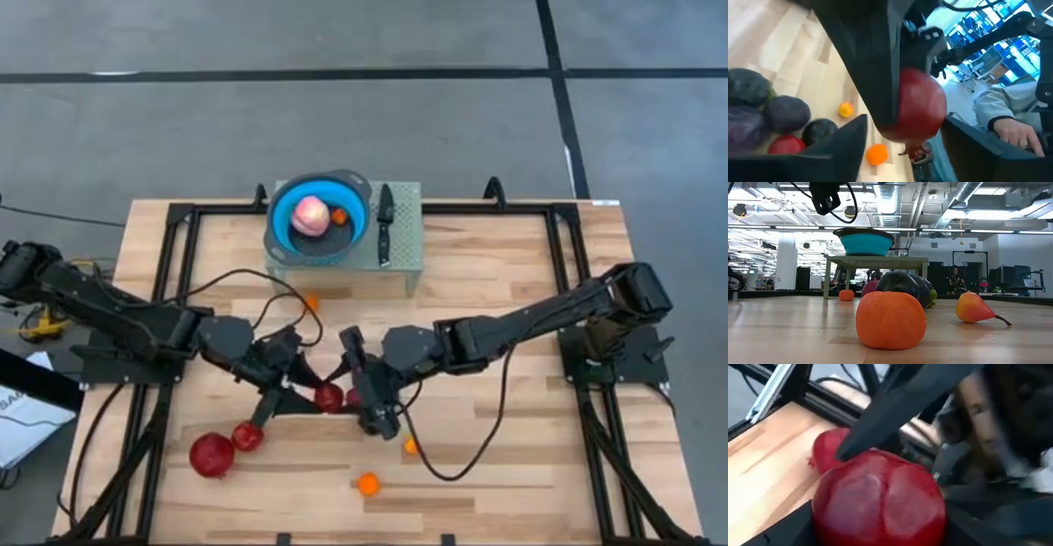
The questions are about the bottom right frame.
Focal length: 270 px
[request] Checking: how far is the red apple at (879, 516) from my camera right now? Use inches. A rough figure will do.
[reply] around 3 in
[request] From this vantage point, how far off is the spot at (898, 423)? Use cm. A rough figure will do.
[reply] around 10 cm
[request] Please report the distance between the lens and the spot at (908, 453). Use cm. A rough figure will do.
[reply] around 50 cm
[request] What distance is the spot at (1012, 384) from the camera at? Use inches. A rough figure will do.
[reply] around 6 in
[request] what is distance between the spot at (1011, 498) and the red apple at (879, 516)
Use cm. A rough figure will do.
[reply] around 7 cm
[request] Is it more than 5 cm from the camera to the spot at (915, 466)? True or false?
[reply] true
